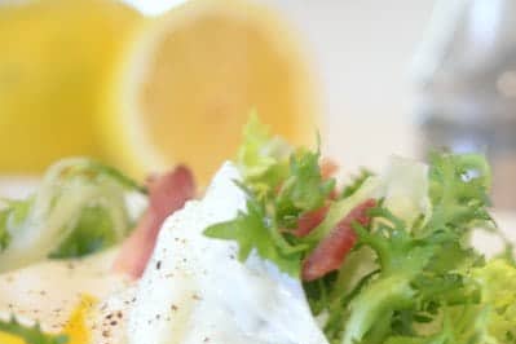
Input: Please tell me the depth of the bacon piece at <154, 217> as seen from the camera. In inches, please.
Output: Its depth is about 12 inches.
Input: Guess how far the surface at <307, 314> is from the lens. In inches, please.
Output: That's 10 inches.
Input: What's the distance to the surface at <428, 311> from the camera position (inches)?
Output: It's 11 inches away.
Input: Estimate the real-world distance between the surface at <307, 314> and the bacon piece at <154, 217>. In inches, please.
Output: ~2 inches
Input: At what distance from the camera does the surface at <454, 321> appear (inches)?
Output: That's 11 inches.
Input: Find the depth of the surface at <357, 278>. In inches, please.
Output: 11 inches.
